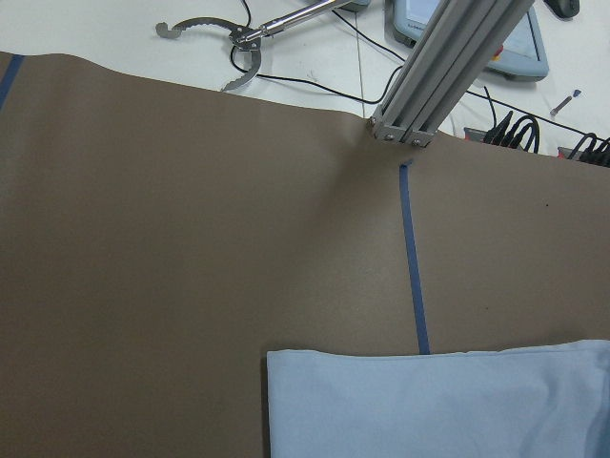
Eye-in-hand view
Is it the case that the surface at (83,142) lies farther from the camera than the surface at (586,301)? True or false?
false

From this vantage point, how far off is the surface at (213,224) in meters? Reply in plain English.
The surface at (213,224) has a depth from the camera of 0.398 m.

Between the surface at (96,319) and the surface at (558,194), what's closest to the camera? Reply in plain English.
In the comparison between the surface at (96,319) and the surface at (558,194), the closer to the camera is the surface at (96,319).

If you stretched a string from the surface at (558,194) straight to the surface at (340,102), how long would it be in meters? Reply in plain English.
The distance from the surface at (558,194) to the surface at (340,102) is 0.320 m.

